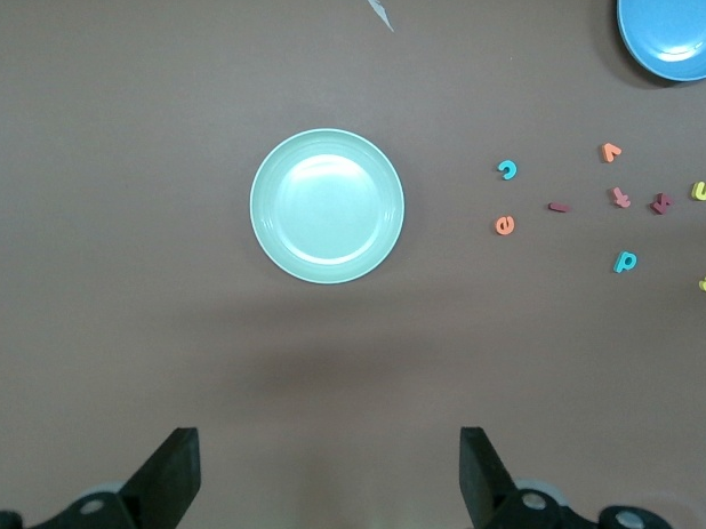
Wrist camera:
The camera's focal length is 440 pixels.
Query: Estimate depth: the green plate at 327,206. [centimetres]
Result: 59.1 centimetres
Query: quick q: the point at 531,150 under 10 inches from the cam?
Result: no
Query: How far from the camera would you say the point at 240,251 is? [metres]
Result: 0.597 metres
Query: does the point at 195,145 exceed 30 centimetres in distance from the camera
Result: yes
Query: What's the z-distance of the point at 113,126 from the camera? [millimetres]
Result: 563 millimetres
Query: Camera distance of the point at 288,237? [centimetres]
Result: 59.2 centimetres
